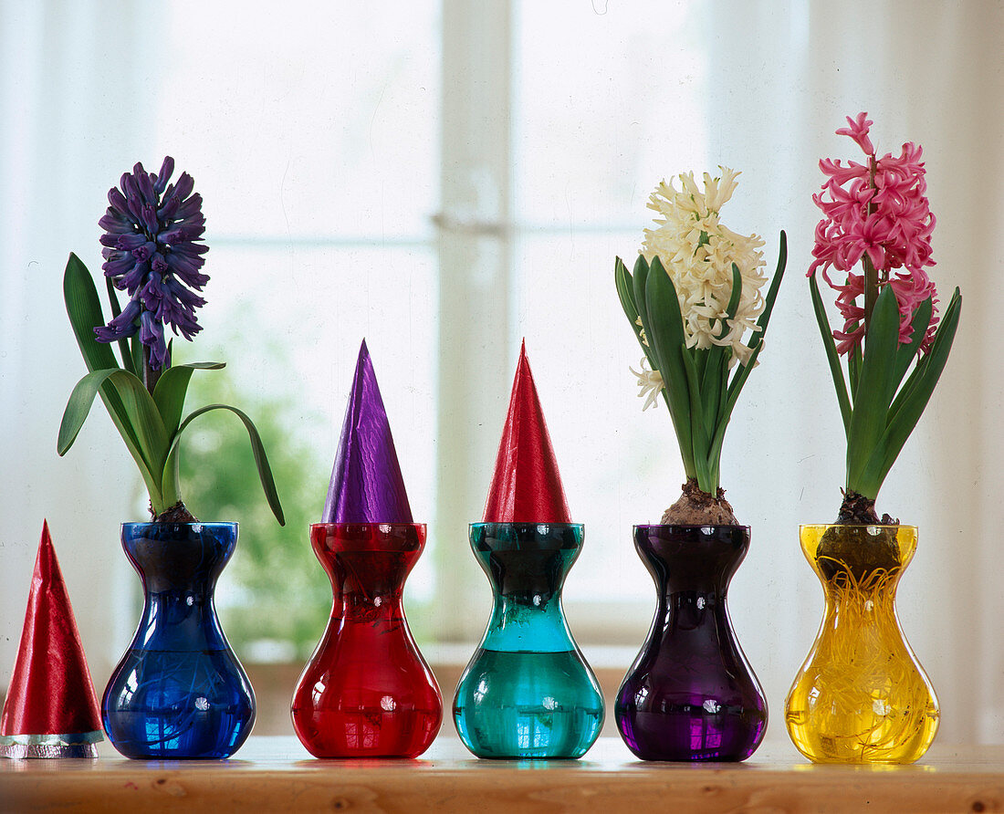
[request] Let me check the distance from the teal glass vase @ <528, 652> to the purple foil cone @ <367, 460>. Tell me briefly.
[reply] Just about 15.7 centimetres.
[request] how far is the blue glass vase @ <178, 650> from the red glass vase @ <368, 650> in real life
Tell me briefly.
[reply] approx 11.6 centimetres
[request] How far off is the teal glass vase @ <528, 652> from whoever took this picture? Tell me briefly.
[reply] It's about 94.2 centimetres away.
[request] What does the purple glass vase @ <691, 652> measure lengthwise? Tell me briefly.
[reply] 14.1 centimetres end to end.
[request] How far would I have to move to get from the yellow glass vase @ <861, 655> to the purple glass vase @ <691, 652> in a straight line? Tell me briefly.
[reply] They're about 10.3 centimetres apart.
